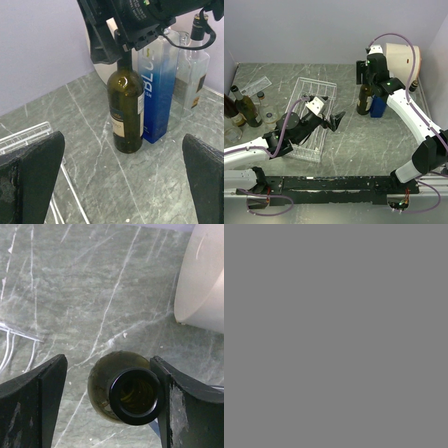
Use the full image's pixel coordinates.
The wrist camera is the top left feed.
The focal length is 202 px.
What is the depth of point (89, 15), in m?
0.24
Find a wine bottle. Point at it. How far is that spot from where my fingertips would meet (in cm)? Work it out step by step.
Where the fingertips would meet: at (122, 136), depth: about 14.9 cm
Wine bottle: at (125, 110), depth: about 39.7 cm
Forward = object depth - fingertip depth = 39.7 - 14.9 = 24.8 cm
Right of the fingertips: about -0.5 cm
Down from the fingertips: about -2.3 cm
Distance = sqrt(forward^2 + right^2 + down^2) = sqrt(24.8^2 + (-0.5)^2 + (-2.3)^2) = 24.9 cm
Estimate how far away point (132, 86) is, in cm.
37.4
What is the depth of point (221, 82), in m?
0.70
